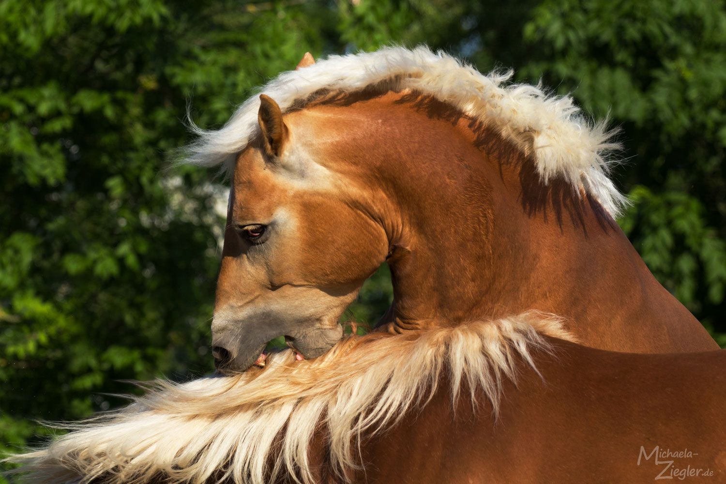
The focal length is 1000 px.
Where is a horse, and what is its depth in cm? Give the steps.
Pixel: (424, 210)
Edge pixels: (191, 159), (707, 334)
Apparent span = sqrt((707 - 191)^2 + (334 - 159)^2) = 545 px
Physical span: about 108.0 cm
Depth = focal length * physical span / apparent span = 1000 * 108.0 / 545 = 198.2 cm
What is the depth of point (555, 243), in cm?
200.1
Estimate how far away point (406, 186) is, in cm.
193.7
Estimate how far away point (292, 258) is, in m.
1.929
